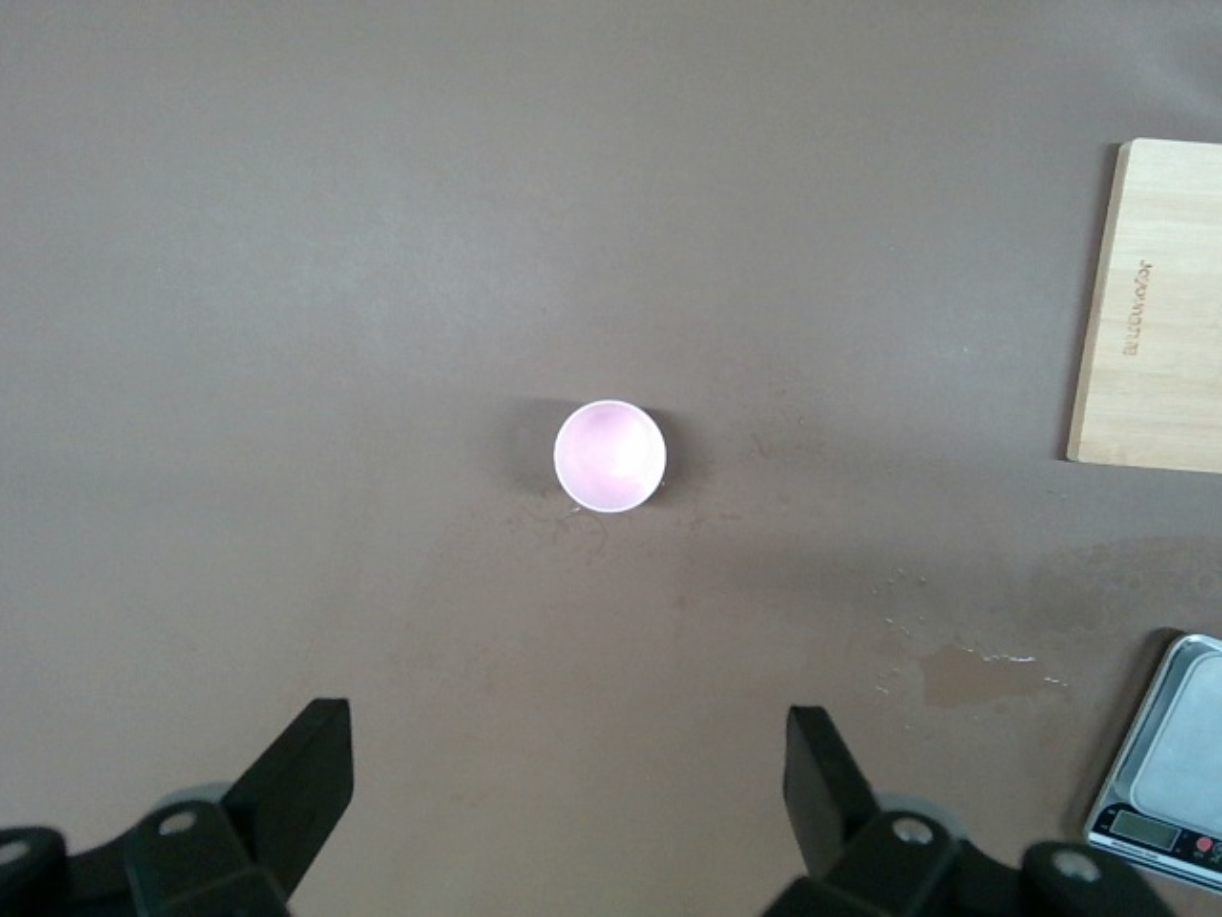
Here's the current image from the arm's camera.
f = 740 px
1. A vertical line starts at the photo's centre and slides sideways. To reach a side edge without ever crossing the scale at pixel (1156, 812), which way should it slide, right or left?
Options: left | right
left
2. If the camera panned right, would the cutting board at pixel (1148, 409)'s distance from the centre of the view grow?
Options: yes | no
no
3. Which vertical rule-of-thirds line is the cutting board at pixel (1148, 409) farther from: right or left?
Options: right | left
left
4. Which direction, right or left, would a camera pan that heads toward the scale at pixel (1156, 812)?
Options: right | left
right
